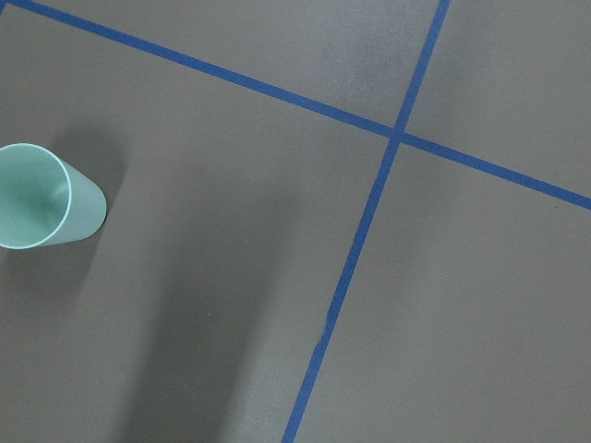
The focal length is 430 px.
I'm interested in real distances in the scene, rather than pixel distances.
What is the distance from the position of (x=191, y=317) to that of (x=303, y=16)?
304 millimetres

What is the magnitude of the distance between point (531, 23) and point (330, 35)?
196 mm

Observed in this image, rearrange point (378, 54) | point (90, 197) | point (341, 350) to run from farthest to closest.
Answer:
point (378, 54), point (341, 350), point (90, 197)

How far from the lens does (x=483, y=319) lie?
38.6 cm

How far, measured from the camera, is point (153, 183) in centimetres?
39.6

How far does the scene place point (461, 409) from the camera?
37.8 cm

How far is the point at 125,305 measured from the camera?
0.385 metres

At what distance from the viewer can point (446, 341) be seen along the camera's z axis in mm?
384

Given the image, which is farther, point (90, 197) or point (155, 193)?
point (155, 193)

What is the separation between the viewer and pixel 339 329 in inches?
15.12

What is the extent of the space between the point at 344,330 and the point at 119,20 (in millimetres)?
364

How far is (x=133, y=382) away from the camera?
37.9 centimetres

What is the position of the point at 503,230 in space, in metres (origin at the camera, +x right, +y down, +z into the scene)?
(0.192, 0.010, 0.393)

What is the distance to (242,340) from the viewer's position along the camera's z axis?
15.08 inches

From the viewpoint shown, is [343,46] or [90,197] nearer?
[90,197]

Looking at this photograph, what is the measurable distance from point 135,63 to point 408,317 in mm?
350

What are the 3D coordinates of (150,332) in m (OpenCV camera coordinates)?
(-0.130, 0.102, 0.383)

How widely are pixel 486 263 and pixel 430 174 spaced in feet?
0.314

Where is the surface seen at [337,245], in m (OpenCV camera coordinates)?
(0.038, 0.024, 0.391)

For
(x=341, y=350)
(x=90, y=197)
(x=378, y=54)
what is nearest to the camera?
(x=90, y=197)

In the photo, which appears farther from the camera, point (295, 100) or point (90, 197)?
point (295, 100)

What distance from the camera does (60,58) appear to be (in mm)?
406

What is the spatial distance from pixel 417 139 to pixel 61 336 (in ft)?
1.223
